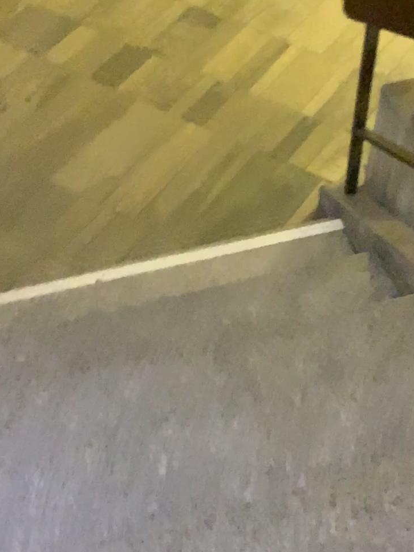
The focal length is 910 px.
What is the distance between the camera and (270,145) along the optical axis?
3.74 m

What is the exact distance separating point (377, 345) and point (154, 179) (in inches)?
57.1

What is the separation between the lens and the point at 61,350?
8.90 feet

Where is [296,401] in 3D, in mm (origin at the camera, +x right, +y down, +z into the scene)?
(227, 319, 2298)

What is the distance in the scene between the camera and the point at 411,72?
3641 millimetres

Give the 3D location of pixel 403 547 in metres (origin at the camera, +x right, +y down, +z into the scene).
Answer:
(0.39, 0.53, 1.77)

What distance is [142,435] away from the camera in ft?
7.44

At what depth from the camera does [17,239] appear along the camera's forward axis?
3.40 meters

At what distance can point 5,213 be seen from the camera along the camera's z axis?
3.51m

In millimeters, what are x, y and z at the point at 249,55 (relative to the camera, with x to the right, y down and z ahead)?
(194, -1012, 4150)

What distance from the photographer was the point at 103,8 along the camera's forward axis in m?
4.42

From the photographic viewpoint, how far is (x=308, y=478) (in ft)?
6.57

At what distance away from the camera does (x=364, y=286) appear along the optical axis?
280 cm

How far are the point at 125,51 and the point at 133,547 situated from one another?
2.82 m
